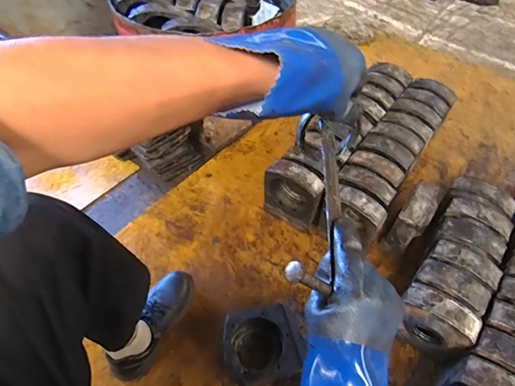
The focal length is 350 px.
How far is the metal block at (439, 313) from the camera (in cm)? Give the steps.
Opposite edges: (403, 296), (479, 333)
Physical size ≈ 20.4 cm
Size in pixels = sqrt((479 - 403)^2 + (333 - 296)^2) = 85 px
Distance from the camera = focal length * physical size / size in pixels = 350 * 20.4 / 85 = 84.0 cm
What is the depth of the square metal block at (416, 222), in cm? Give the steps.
Opposite edges: (435, 184), (392, 252)
Physical size ≈ 23.3 cm
Size in pixels = sqrt((435 - 392)^2 + (252 - 184)^2) = 80 px
Distance from the camera = focal length * physical size / size in pixels = 350 * 23.3 / 80 = 101.9 cm
